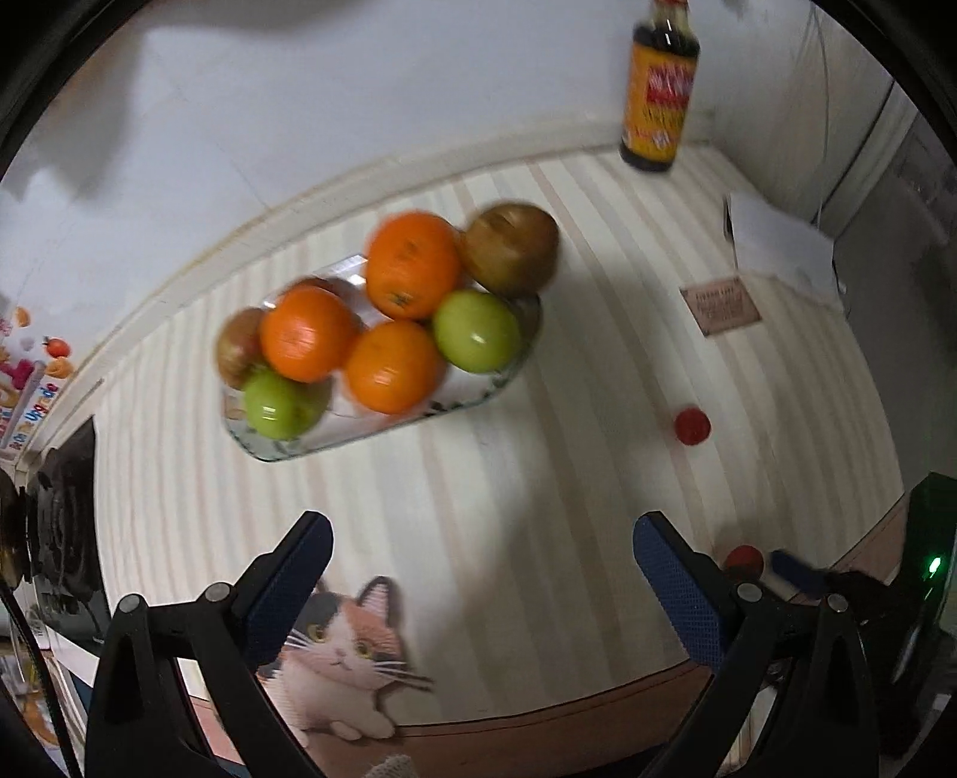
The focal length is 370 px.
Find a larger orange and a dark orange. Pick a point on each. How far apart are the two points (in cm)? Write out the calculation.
Larger orange: pixel (413, 266), depth ≈ 21.3 cm
Dark orange: pixel (396, 365), depth ≈ 21.4 cm
Offset across the image ≈ 6.3 cm
Depth offset = 21.4 - 21.3 = 0.1 cm
Straight-line distance = √(offset across the image² + depth offset²) = √(6.3² + 0.1²) = 6.3 cm
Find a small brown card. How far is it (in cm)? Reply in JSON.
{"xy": [722, 303], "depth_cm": 25.7}
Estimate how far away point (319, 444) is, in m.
0.244
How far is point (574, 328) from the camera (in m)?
0.267
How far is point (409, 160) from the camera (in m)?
0.300
